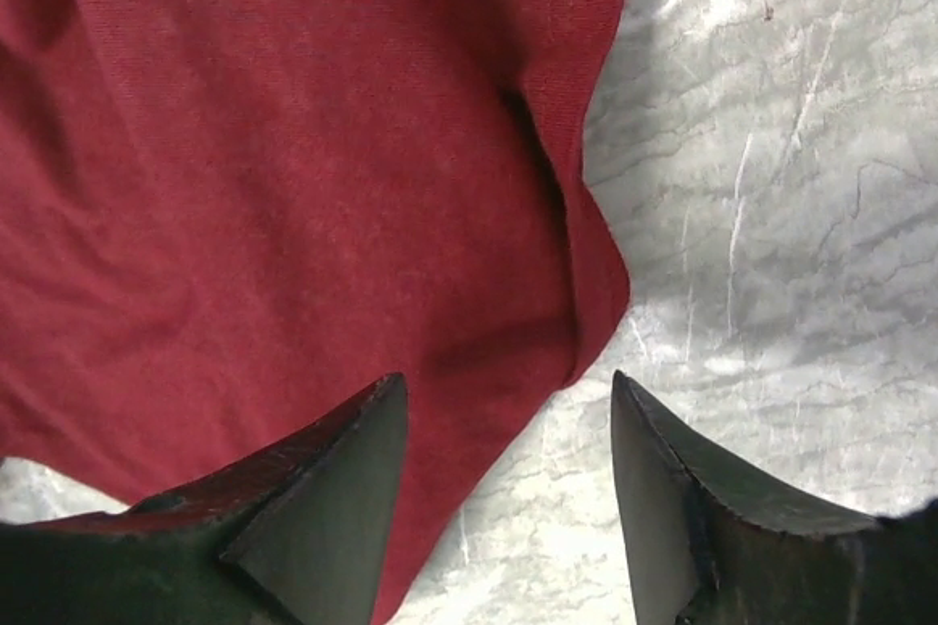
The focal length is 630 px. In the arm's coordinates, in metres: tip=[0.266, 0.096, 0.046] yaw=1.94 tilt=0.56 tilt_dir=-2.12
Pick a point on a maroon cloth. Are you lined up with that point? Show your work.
Maroon cloth: pixel (292, 182)
Where the gripper would land: (535, 355)
Gap right in the picture ≈ -0.050 m
Gap up in the picture ≈ 0.046 m
Picture right, in the arm's axes = (cos(yaw), sin(yaw)) = (cos(1.94), sin(1.94)) = (-0.361, 0.933)
Picture up, in the arm's axes = (-sin(yaw), cos(yaw)) = (-0.933, -0.361)
Move = gap right * picture right + gap up * picture up = -0.050 * (-0.361, 0.933) + 0.046 * (-0.933, -0.361) = (-0.025, -0.063) m
Target = tip + move = (0.266, 0.096) + (-0.025, -0.063) = (0.241, 0.033) m
Distance to move = sqrt((-0.025)^2 + (-0.063)^2) = 0.068 m
Lined up (within 0.02 m)? 0.068 >= 0.02, so no
